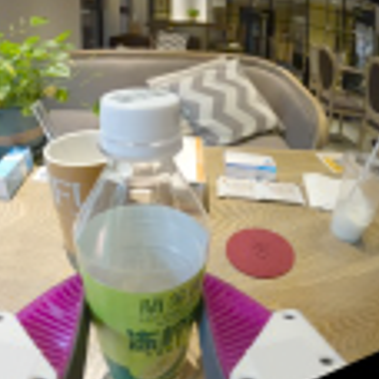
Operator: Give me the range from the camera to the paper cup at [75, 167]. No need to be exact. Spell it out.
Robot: Twenty-four centimetres.
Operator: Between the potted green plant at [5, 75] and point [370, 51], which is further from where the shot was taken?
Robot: Point [370, 51].
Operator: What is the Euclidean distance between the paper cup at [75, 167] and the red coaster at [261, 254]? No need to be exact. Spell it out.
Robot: Twenty-four centimetres.
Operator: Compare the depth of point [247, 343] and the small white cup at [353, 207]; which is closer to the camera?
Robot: Point [247, 343].
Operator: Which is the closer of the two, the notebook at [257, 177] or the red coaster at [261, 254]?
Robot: The red coaster.
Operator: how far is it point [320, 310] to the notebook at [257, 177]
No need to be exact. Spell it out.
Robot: Twenty-eight centimetres.
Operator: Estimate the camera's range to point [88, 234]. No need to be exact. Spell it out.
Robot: Ten centimetres.
